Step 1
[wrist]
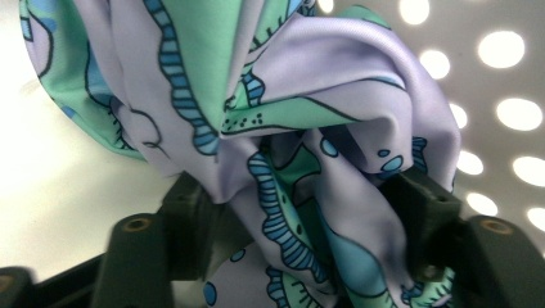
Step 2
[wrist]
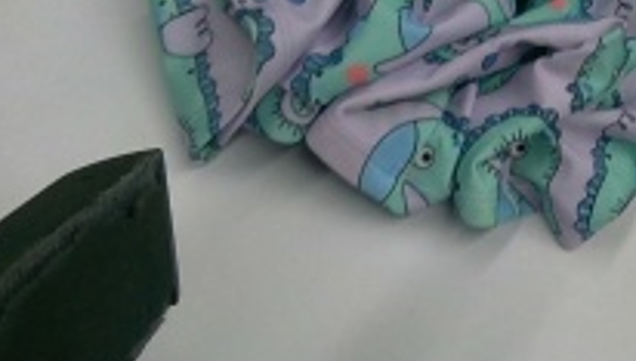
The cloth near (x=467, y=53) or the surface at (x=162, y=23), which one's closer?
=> The cloth near (x=467, y=53).
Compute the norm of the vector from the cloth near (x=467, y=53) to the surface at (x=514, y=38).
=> 2 centimetres.
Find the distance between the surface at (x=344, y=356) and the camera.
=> 24 centimetres.
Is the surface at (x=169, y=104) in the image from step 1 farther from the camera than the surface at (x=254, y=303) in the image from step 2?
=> No.
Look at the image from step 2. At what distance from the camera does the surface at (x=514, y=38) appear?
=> 24 centimetres.
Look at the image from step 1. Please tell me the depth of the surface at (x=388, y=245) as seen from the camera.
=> 7 centimetres.
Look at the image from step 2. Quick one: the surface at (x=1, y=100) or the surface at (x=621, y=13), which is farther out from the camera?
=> The surface at (x=1, y=100).
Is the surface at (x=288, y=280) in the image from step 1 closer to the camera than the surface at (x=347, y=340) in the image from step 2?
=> Yes.
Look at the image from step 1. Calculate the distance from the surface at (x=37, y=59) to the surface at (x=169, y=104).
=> 5 centimetres.
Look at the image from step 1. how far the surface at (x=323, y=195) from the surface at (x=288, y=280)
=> 4 centimetres.
